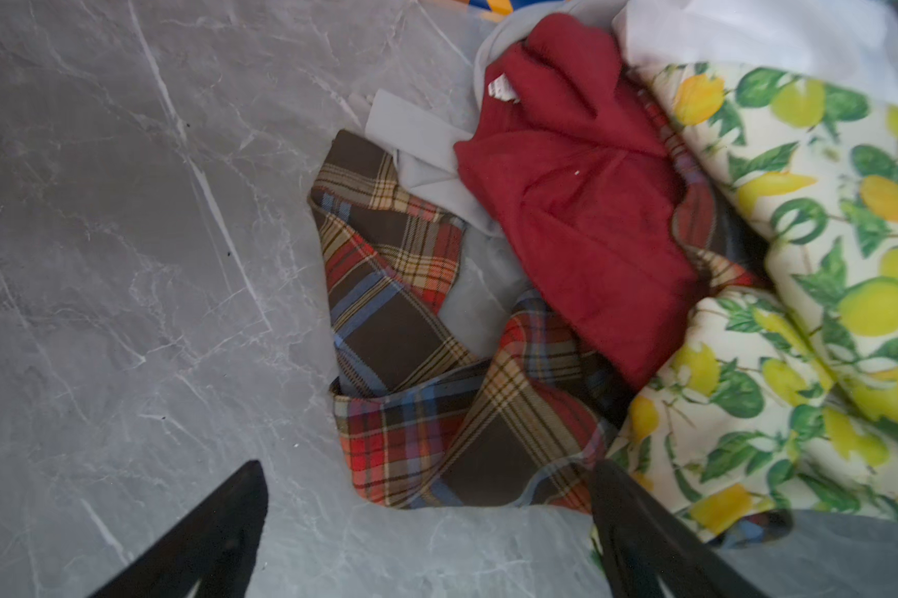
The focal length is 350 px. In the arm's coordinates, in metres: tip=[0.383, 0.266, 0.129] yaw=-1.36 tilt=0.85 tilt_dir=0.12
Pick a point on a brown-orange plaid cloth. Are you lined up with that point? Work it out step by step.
Brown-orange plaid cloth: pixel (395, 323)
Spot straight below the gripper: (404, 450)
Gap right in the picture ≈ -0.008 m
Gap up in the picture ≈ 0.067 m
Picture right, in the arm's axes = (cos(yaw), sin(yaw)) = (cos(-1.36), sin(-1.36)) = (0.209, -0.978)
Picture up, in the arm's axes = (-sin(yaw), cos(yaw)) = (0.978, 0.209)
Move = gap right × picture right + gap up × picture up = -0.008 × (0.209, -0.978) + 0.067 × (0.978, 0.209) = (0.064, 0.022) m
New position = tip + move = (0.383, 0.266) + (0.064, 0.022) = (0.447, 0.288) m
Distance to move = √(0.064² + 0.022²) = 0.068 m
Lined up (within 0.02 m)? 0.068 ≥ 0.02, so no
